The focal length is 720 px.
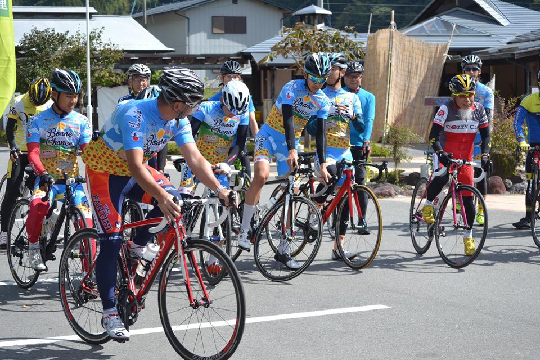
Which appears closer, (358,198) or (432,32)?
(358,198)

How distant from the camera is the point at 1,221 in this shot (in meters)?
8.44

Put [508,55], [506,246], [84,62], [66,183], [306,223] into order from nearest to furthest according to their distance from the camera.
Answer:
[66,183], [306,223], [506,246], [508,55], [84,62]

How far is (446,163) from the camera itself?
7.88m

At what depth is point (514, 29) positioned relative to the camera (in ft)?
113

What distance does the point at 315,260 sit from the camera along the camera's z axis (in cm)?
818

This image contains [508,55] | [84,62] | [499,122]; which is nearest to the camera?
[499,122]

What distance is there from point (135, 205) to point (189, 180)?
103 centimetres

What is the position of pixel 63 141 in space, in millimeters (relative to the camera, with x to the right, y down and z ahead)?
(-1926, -359, 6676)

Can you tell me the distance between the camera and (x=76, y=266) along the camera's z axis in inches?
213

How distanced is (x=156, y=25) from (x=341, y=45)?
134 ft

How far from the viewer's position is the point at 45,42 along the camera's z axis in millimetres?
33250

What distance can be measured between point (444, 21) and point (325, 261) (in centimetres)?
2848

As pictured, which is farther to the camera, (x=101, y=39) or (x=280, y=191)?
(x=101, y=39)

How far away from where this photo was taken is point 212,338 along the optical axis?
468 centimetres

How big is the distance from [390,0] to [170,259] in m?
66.7

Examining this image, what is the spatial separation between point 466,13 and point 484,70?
922 cm

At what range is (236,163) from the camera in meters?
8.59

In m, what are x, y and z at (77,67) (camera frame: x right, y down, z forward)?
(-8.90, -5.18, 33.09)

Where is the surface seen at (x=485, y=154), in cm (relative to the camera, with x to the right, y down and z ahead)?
(253, -30, 840)

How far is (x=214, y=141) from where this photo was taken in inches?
302

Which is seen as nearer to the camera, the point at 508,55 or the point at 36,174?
the point at 36,174

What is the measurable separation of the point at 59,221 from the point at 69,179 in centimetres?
46
